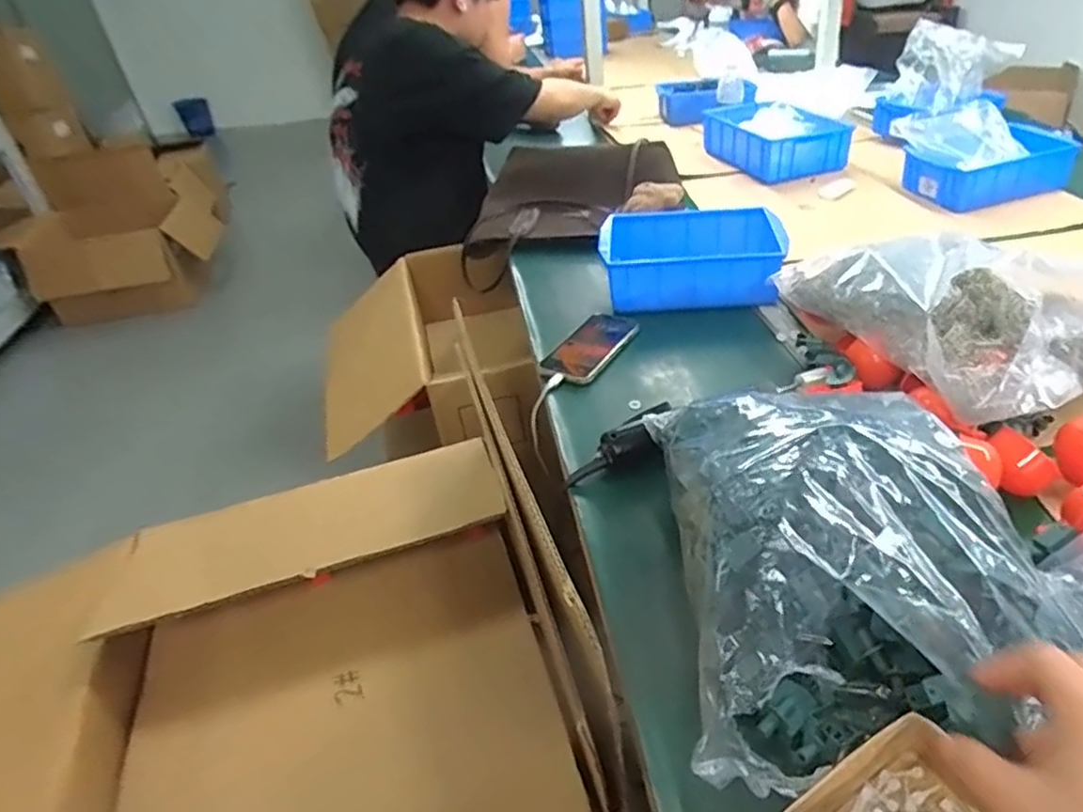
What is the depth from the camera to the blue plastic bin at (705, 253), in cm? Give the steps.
Opposite edges: (599, 257), (789, 246)
Actual size across the view: about 27.3 cm
Size in the image = sqrt((789 - 599)^2 + (257 - 246)^2) = 190 px
Focal length: about 660 px
Distance = focal length * actual size / size in the image = 660 * 27.3 / 190 = 94.8 cm
